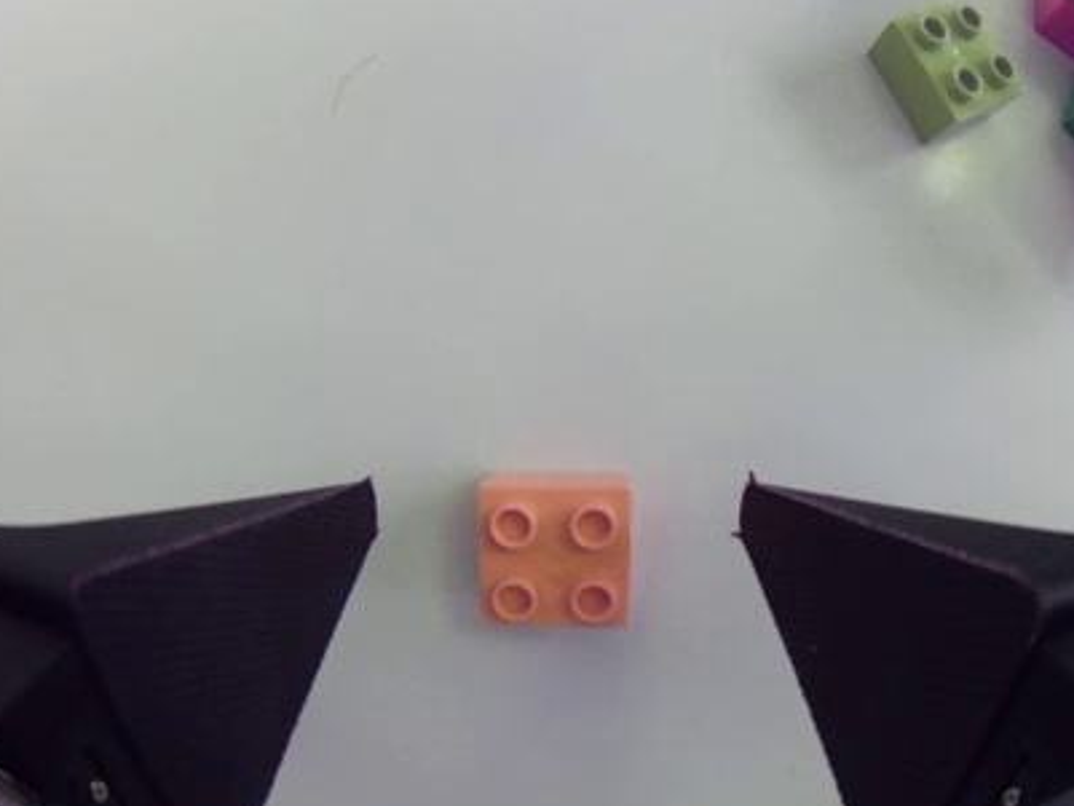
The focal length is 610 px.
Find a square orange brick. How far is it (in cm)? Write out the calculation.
Position in the image: (555, 550)
Endpoints: (478, 548), (630, 548)
Size in pixels = 630 - 478 = 152 px
True size: about 3.1 cm
Depth = focal length * true size / size in pixels = 610 * 3.1 / 152 = 12.4 cm
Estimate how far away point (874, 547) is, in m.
0.07
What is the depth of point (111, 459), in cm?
14.7
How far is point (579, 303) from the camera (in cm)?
14.0
